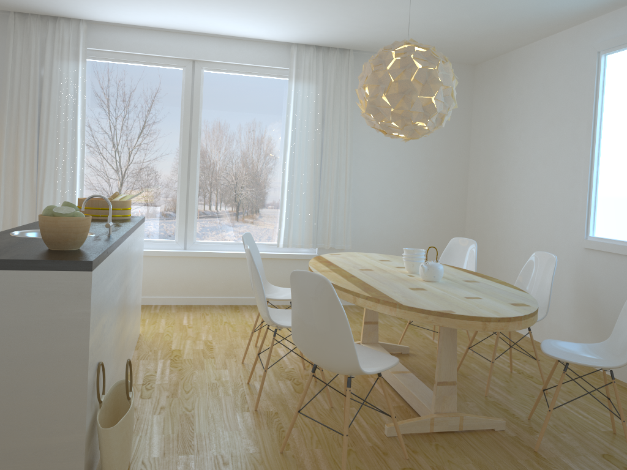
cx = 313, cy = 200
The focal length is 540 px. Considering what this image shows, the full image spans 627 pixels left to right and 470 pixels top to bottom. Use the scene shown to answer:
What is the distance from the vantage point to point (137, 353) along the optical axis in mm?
3890

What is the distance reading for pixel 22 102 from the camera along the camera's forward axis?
197 inches

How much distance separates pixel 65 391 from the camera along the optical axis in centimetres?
201

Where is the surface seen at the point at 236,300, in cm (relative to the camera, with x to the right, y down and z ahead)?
(-80, 103, 557)

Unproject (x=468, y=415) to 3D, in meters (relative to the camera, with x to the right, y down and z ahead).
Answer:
(0.83, 1.15, 2.90)

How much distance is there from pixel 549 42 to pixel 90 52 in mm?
4259

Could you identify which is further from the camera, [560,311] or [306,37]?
[306,37]

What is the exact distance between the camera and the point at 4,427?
1973 mm

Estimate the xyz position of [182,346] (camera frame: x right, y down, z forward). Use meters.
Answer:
(-0.99, 1.10, 4.10)

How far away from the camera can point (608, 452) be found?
274 centimetres

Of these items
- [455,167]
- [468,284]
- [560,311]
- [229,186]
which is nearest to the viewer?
[468,284]

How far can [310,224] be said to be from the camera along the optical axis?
18.3 ft

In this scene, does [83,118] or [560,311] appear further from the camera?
[83,118]

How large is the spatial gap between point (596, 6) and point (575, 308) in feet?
7.62

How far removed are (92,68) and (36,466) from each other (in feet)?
13.5

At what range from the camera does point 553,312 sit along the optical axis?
460cm

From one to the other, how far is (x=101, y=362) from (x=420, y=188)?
4.32m

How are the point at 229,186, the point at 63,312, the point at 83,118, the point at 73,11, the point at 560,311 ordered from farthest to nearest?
the point at 229,186
the point at 83,118
the point at 73,11
the point at 560,311
the point at 63,312

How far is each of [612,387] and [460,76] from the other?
355 centimetres

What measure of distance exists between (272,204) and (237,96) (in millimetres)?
1178

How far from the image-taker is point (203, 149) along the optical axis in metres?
5.53

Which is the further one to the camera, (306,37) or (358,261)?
(306,37)

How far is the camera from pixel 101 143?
5312mm
